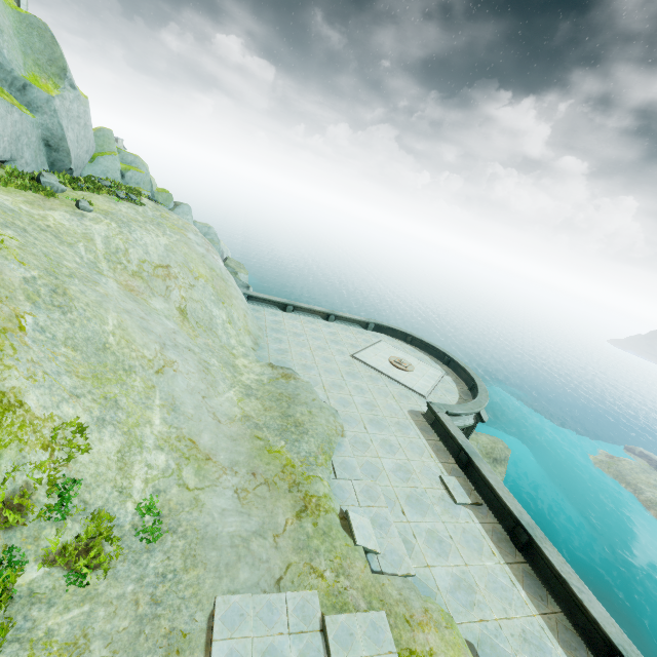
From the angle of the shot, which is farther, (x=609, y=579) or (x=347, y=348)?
(x=609, y=579)

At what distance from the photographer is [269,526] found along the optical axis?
9250mm

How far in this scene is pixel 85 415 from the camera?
848cm

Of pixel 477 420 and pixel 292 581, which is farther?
pixel 477 420

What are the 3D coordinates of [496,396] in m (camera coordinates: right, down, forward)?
(29.63, 12.05, 58.00)

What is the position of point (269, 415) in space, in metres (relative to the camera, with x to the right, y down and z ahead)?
(-2.45, 3.60, 13.65)

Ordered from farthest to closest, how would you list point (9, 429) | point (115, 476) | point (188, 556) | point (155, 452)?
point (155, 452)
point (115, 476)
point (188, 556)
point (9, 429)

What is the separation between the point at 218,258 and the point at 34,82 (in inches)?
450

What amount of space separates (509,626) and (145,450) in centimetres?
1156

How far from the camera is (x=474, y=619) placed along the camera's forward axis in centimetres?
927

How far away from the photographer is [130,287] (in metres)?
13.9

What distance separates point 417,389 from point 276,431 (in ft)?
37.4

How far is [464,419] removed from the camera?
19.4 metres

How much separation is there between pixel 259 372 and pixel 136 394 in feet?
23.1

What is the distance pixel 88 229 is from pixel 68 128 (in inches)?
301

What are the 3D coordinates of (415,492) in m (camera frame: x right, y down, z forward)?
(3.44, 6.49, 13.02)

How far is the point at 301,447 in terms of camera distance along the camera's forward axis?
12523 millimetres

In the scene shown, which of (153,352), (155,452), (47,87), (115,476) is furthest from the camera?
(47,87)

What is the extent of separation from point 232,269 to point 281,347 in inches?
431

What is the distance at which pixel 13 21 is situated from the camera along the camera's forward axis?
49.6ft

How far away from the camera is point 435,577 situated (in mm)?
10047

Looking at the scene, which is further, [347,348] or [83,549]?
[347,348]

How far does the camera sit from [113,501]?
809 centimetres
